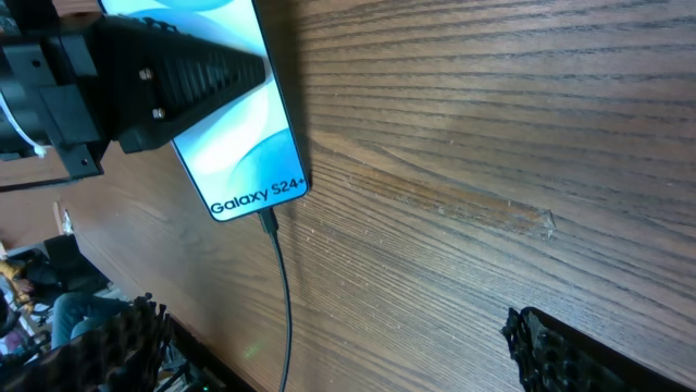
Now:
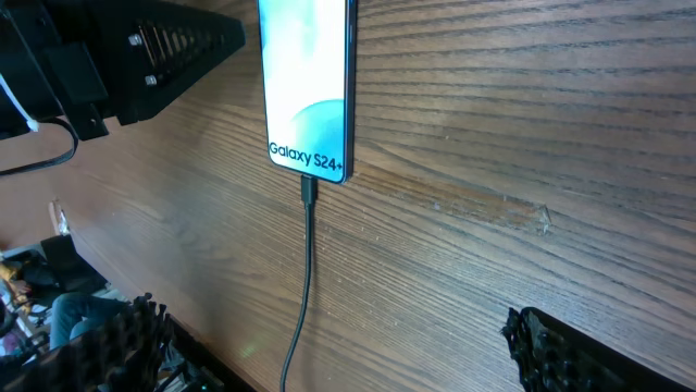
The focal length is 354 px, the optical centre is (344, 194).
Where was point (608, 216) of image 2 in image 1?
[613, 221]
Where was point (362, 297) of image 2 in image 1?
[365, 300]
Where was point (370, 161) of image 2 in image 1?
[374, 165]
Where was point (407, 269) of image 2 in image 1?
[410, 272]
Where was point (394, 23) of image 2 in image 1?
[399, 28]
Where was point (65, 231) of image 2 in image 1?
[69, 231]
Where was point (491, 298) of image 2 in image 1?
[494, 303]
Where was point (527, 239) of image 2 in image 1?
[532, 243]
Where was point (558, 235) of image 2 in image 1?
[562, 240]
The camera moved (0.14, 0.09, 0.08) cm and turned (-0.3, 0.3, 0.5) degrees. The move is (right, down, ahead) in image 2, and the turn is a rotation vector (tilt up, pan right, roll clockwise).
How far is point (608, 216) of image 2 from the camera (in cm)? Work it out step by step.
In image 1: (613, 221)
Lens distortion: small
Corrected for the turn = (613, 221) rotated by (0.3, -0.3, -0.5) degrees = (610, 217)
Disparity in x = 610 − 608 = 2 px, too small to triangulate
Depth by eye ≈ 16.3 cm
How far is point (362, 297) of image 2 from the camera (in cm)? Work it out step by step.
In image 1: (365, 300)
Lens distortion: small
Corrected for the turn = (365, 300) rotated by (0.3, -0.3, -0.5) degrees = (364, 298)
Disparity in x = 364 − 362 = 2 px, too small to triangulate
Depth by eye ≈ 27.7 cm
